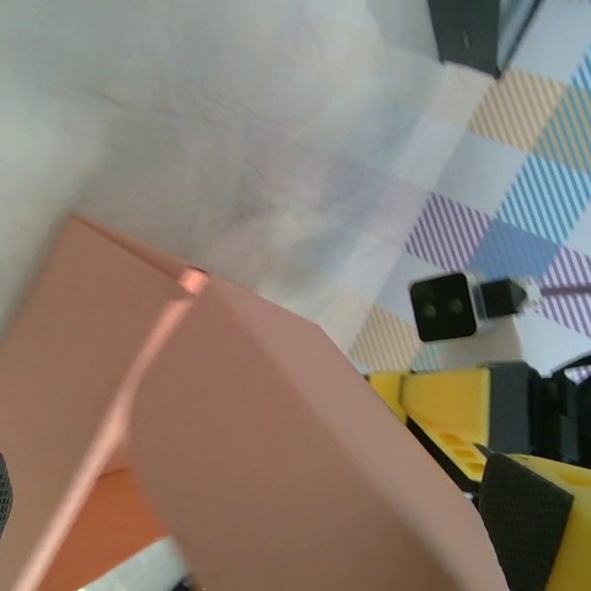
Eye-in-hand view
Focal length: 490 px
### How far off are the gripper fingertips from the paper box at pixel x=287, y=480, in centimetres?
1.1 centimetres

